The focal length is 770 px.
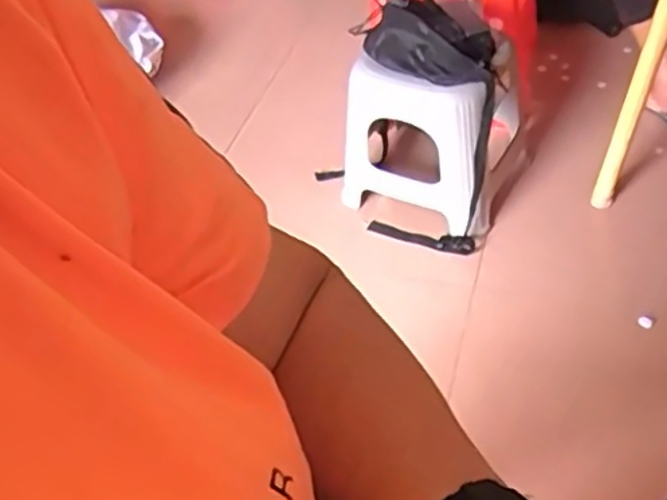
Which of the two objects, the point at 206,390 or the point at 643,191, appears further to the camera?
the point at 643,191

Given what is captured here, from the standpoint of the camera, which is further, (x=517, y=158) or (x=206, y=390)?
(x=517, y=158)

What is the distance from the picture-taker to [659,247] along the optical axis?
162.2cm

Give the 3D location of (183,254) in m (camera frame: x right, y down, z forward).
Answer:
(-0.049, 0.001, 0.261)

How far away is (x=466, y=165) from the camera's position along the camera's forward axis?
1.361 metres

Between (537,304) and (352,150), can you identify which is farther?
(537,304)

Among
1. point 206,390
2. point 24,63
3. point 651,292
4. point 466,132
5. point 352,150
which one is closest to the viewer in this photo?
point 24,63

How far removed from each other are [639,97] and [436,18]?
414 mm

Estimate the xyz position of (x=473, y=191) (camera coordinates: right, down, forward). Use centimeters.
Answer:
(25.5, -10.8, 138.8)

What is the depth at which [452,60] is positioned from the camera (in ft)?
4.179

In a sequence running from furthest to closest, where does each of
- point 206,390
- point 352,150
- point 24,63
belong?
point 352,150 > point 206,390 > point 24,63

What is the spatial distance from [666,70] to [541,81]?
31.6cm

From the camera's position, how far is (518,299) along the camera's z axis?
5.747ft

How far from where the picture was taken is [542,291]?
173.0 cm

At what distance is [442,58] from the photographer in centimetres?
127.9

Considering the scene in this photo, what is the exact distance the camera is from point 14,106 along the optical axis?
207mm

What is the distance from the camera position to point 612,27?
6.389 feet

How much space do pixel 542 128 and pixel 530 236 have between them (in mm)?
280

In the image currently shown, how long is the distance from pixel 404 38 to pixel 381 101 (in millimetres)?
119

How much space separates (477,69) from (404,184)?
279 millimetres

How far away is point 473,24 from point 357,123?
27.4cm

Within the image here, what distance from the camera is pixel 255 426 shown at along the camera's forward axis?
0.782 feet

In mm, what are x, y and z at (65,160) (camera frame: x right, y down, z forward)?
(-71, -24, 213)
